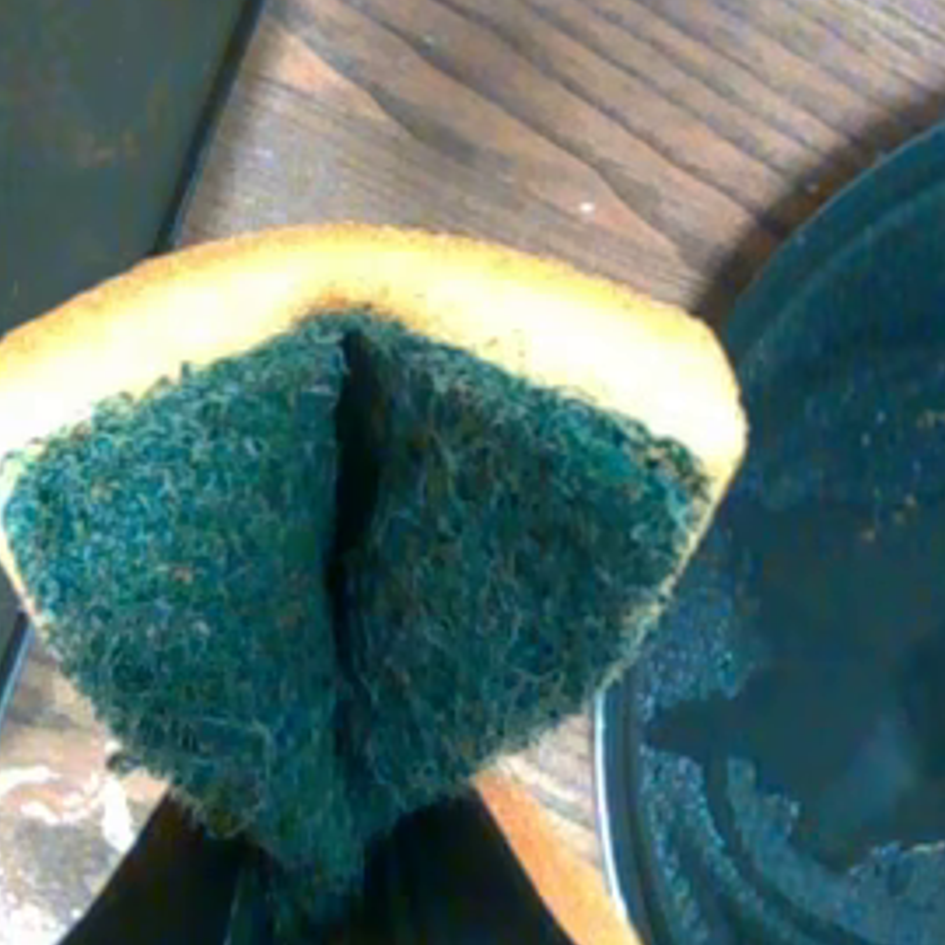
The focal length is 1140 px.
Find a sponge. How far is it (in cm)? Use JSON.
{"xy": [351, 453], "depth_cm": 7.2}
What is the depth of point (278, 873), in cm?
7.2
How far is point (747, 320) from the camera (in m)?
0.31
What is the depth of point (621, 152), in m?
0.32
